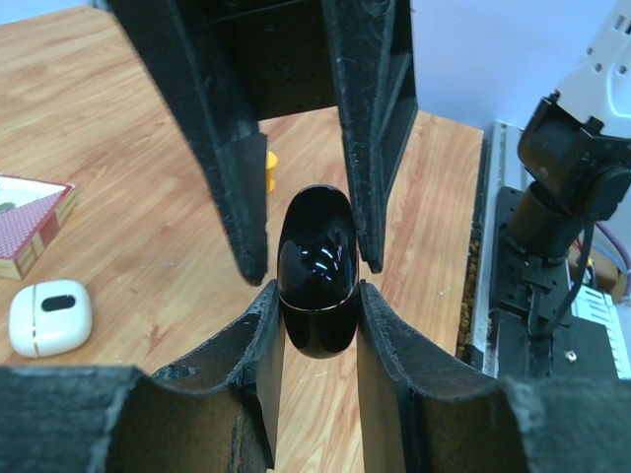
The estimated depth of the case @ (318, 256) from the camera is twelve centimetres.
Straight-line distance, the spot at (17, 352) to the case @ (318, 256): twenty-four centimetres.
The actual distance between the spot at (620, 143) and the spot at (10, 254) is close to forty-five centimetres.
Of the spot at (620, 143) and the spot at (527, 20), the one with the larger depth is the spot at (527, 20).
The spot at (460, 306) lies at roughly thirty-seven centimetres from the camera.
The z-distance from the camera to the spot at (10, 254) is thirty centimetres.
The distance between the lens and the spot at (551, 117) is thirty-four centimetres.
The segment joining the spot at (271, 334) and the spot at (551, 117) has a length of thirty-three centimetres.
